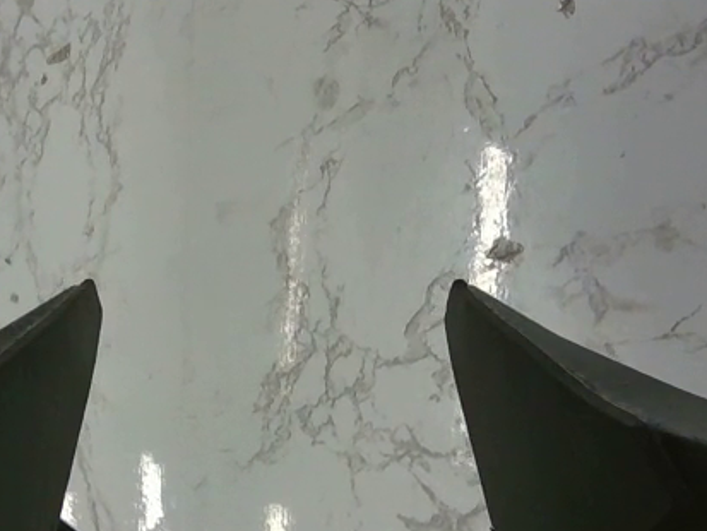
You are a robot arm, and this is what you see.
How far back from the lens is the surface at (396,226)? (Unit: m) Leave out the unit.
0.263
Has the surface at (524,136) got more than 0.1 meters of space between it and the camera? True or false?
True
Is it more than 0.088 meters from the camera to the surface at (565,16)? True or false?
True
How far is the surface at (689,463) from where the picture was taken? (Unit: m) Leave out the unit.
0.068
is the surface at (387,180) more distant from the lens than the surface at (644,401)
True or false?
True
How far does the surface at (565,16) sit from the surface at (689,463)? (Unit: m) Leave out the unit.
0.182
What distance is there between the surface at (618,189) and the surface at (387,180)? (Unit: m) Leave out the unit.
0.083
